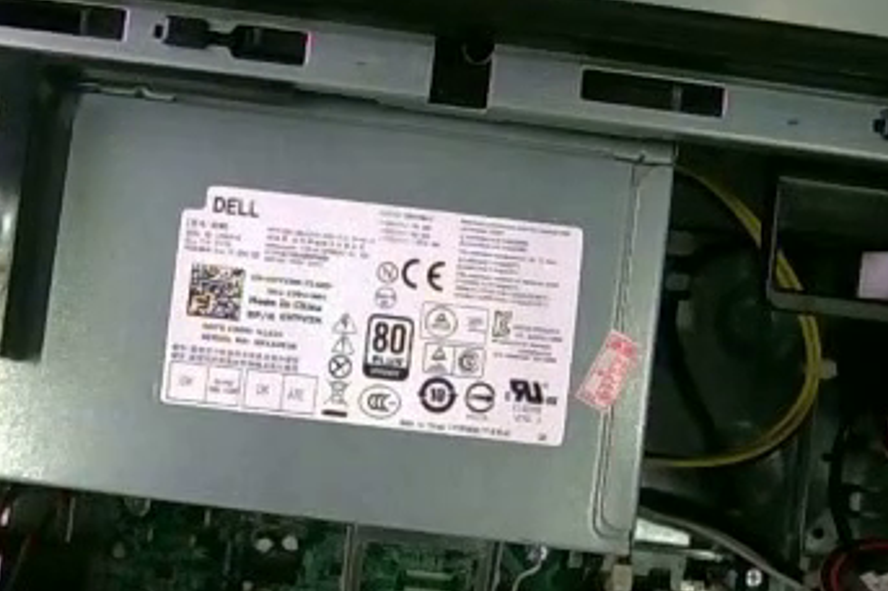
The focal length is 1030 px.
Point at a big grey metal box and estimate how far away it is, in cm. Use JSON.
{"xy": [327, 312], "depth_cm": 19.8}
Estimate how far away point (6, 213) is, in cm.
18.7
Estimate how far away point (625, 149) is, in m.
0.200
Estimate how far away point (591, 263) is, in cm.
19.9
